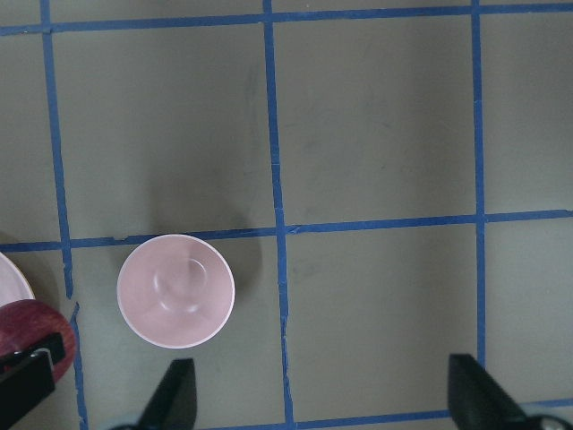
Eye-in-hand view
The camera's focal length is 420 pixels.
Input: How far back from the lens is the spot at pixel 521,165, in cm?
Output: 48.9 cm
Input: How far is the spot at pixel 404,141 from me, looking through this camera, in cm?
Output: 48.1 cm
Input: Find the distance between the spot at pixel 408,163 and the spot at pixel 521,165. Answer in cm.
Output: 13.5 cm
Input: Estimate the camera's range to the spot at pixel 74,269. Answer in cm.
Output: 47.7 cm
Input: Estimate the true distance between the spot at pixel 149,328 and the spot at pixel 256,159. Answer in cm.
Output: 21.9 cm
